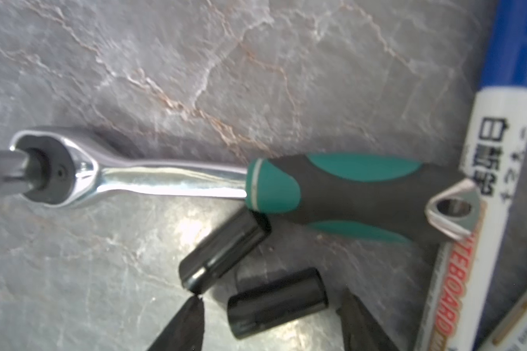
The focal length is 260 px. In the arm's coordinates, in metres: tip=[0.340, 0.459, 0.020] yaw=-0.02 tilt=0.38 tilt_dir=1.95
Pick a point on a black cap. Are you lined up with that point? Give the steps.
Black cap: pixel (278, 302)
Going straight down, the gripper lands at: (269, 310)
Gap right in the image: about 0.003 m
Gap up in the image: about 0.005 m
Image right, in the arm's axes = (cos(yaw), sin(yaw)) = (cos(-0.02), sin(-0.02)) = (1.000, -0.020)
Image up, in the arm's axes = (-sin(yaw), cos(yaw)) = (0.020, 1.000)
Move = gap right * image right + gap up * image up = 0.003 * (1.000, -0.020) + 0.005 * (0.020, 1.000) = (0.003, 0.005) m
Goal = tip + move = (0.340, 0.459) + (0.003, 0.005) = (0.343, 0.464) m
Length of the move = sqrt(0.003^2 + 0.005^2) = 0.006 m
Lined up (within 0.02 m)? 0.006 < 0.02, so yes
